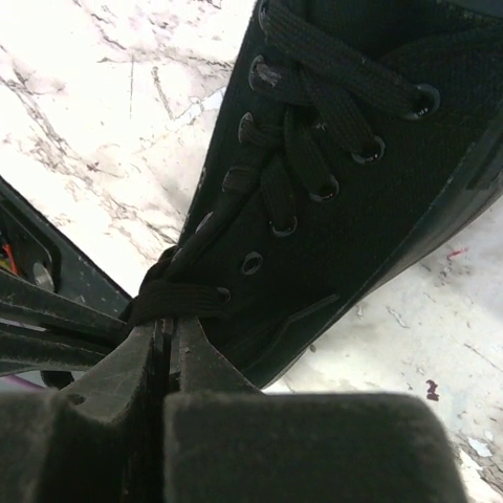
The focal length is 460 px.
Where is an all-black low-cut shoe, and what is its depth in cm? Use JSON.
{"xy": [399, 104], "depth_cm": 10.6}
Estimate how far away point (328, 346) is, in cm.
20.8
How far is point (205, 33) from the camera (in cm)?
19.1
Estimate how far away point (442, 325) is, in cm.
16.6
